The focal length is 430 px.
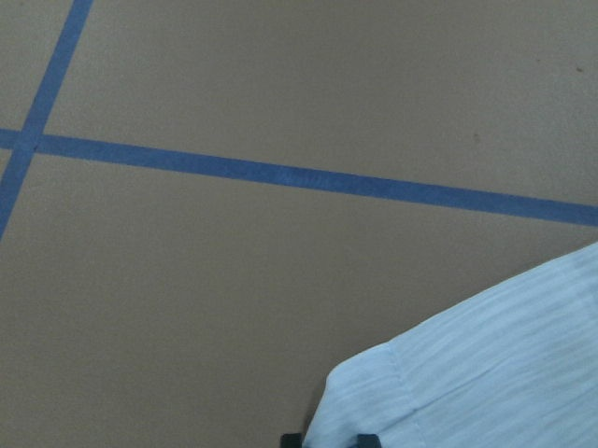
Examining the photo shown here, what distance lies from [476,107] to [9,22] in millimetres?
241

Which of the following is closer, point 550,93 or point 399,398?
point 399,398

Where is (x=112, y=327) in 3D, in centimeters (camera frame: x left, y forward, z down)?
(7.4, 17.3, 4.0)

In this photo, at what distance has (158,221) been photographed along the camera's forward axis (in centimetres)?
18.8

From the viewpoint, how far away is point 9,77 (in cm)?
21.2

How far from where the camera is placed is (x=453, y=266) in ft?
0.602

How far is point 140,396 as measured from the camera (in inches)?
6.46

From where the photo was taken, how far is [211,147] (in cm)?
20.0

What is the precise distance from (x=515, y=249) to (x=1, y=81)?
0.253m

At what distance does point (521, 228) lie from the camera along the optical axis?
19.0cm

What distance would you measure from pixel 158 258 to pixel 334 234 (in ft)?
0.246

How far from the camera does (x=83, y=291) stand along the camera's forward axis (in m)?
0.177

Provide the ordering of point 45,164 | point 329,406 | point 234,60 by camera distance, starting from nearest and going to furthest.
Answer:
point 329,406 → point 45,164 → point 234,60

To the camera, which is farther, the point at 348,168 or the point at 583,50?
the point at 583,50

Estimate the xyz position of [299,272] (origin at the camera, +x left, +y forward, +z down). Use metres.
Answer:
(0.000, 0.181, 0.019)

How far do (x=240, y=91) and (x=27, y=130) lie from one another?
0.101 m

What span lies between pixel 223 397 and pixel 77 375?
57mm

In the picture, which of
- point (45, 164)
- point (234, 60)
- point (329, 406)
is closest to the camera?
point (329, 406)

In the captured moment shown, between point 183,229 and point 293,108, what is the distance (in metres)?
0.078

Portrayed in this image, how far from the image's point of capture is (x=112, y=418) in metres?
0.161

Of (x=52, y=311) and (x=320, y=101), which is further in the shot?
(x=320, y=101)

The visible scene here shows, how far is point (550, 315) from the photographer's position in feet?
0.577

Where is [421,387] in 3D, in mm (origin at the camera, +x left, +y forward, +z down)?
(-46, 165, 61)
